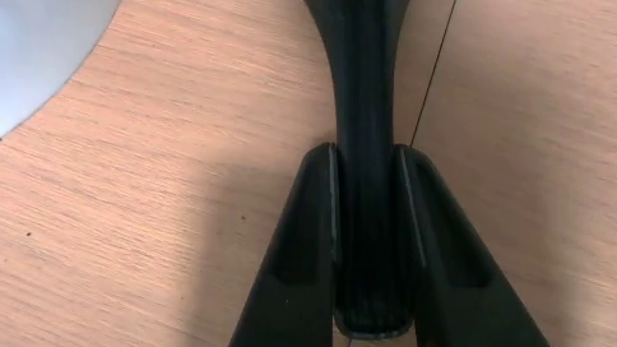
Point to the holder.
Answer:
[4, 33]

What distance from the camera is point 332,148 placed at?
11.3 cm

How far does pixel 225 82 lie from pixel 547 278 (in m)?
0.109

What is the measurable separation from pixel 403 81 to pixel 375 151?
3.2 cm

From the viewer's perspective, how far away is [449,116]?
0.124 m

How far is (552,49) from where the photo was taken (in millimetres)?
130

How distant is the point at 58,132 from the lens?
5.16 inches

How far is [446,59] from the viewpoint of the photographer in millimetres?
130

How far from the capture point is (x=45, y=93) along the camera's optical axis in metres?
0.135

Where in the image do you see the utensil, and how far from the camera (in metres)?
[362, 134], 0.111 metres

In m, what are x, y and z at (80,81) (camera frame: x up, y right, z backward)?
(0.029, -0.071, -0.135)

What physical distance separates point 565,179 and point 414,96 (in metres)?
0.050

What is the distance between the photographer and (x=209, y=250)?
11.6 centimetres

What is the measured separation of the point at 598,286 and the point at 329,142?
84mm

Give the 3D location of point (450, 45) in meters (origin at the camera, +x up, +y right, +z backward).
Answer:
(0.042, 0.046, -0.132)

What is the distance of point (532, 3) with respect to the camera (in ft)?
0.449
